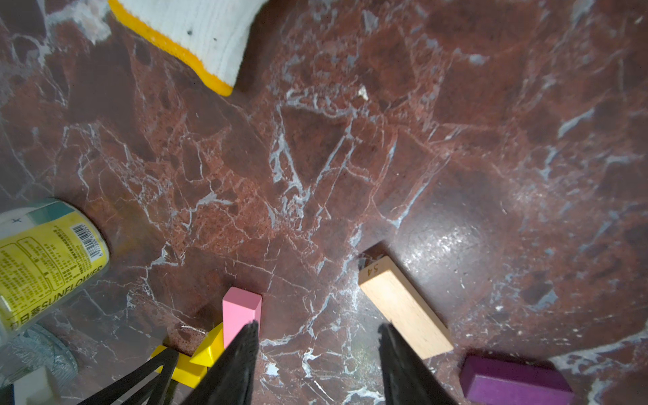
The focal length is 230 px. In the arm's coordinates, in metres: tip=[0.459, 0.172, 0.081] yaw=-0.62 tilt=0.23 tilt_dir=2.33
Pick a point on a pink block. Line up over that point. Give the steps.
Pink block: pixel (241, 302)
Where the gripper would land: (342, 237)
Gap right in the picture ≈ -0.077 m
Gap up in the picture ≈ -0.061 m
Picture right, in the arm's axes = (cos(yaw), sin(yaw)) = (cos(-0.62), sin(-0.62)) = (0.814, -0.581)
Picture up, in the arm's axes = (-sin(yaw), cos(yaw)) = (0.581, 0.814)
Move = gap right · picture right + gap up · picture up = -0.077 · (0.814, -0.581) + (-0.061) · (0.581, 0.814) = (-0.098, -0.005) m
Target = tip + move = (0.459, 0.172) + (-0.098, -0.005) = (0.361, 0.167) m
Length of the move = √((-0.098)² + (-0.005)²) = 0.098 m
Lined up already (within 0.02 m)? 0.098 ≥ 0.02, so no
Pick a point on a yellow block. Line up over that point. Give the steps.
Yellow block: pixel (210, 349)
Where the gripper would land: (342, 237)
Gap right in the picture ≈ -0.105 m
Gap up in the picture ≈ -0.103 m
Picture right, in the arm's axes = (cos(yaw), sin(yaw)) = (cos(-0.62), sin(-0.62)) = (0.814, -0.581)
Picture up, in the arm's axes = (-sin(yaw), cos(yaw)) = (0.581, 0.814)
Move = gap right · picture right + gap up · picture up = -0.105 · (0.814, -0.581) + (-0.103) · (0.581, 0.814) = (-0.145, -0.023) m
Target = tip + move = (0.459, 0.172) + (-0.145, -0.023) = (0.314, 0.149) m
Length of the move = √((-0.145)² + (-0.023)²) = 0.147 m
Lined up already (within 0.02 m)? 0.147 ≥ 0.02, so no
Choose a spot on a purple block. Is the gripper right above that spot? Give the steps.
Purple block: pixel (496, 383)
Where the gripper would land: (342, 237)
Gap right in the picture ≈ 0.115 m
Gap up in the picture ≈ -0.089 m
Picture right, in the arm's axes = (cos(yaw), sin(yaw)) = (cos(-0.62), sin(-0.62)) = (0.814, -0.581)
Picture up, in the arm's axes = (-sin(yaw), cos(yaw)) = (0.581, 0.814)
Move = gap right · picture right + gap up · picture up = 0.115 · (0.814, -0.581) + (-0.089) · (0.581, 0.814) = (0.042, -0.139) m
Target = tip + move = (0.459, 0.172) + (0.042, -0.139) = (0.501, 0.033) m
Length of the move = √(0.042² + (-0.139)²) = 0.145 m
Lined up (within 0.02 m)? 0.145 ≥ 0.02, so no
